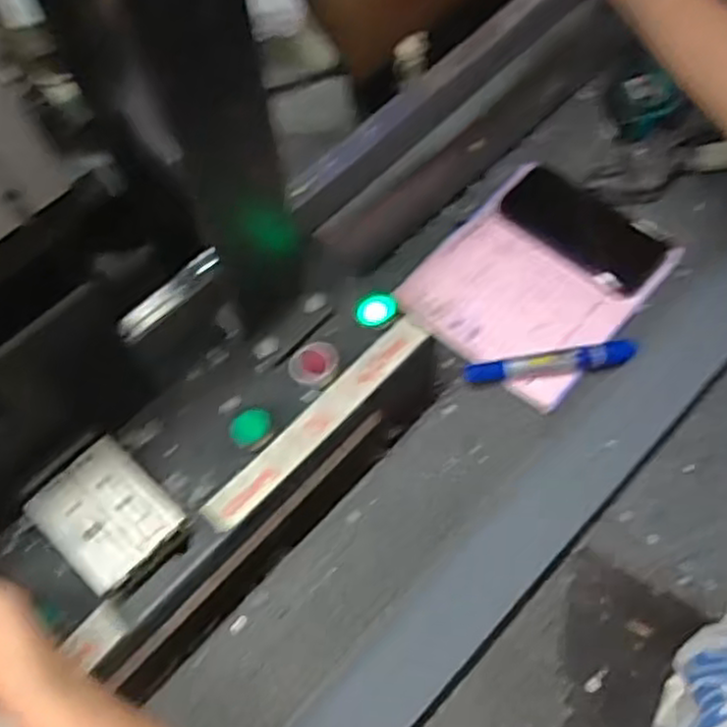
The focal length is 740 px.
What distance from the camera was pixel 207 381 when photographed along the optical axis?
504 mm

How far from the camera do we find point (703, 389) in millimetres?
564

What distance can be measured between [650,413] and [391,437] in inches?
7.80

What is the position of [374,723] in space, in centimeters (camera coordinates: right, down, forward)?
(0.7, 22.7, 46.6)

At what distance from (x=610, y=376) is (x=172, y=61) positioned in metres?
0.399

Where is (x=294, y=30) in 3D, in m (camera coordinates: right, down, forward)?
(-0.050, -0.240, 0.533)

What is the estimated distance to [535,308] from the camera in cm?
61.5

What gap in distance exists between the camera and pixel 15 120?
1.073 feet

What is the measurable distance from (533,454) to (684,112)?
0.351 meters

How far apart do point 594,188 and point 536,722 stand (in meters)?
0.436

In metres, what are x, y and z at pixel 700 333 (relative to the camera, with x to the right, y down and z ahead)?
(0.268, -0.024, 0.586)

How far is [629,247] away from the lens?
2.093ft

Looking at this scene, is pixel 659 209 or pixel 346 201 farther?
pixel 659 209

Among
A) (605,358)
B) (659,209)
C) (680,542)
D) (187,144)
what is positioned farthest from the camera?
(659,209)

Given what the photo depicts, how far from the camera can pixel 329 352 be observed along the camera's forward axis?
0.503 meters

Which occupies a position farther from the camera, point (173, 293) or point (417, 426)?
point (417, 426)

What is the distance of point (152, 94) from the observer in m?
0.338

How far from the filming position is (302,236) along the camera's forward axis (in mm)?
547

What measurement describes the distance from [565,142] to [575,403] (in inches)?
10.51

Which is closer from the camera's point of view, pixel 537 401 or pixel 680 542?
pixel 680 542

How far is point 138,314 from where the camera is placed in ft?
1.625

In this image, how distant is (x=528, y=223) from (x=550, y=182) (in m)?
0.046

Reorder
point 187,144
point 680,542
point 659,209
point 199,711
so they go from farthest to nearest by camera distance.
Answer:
point 659,209, point 680,542, point 199,711, point 187,144
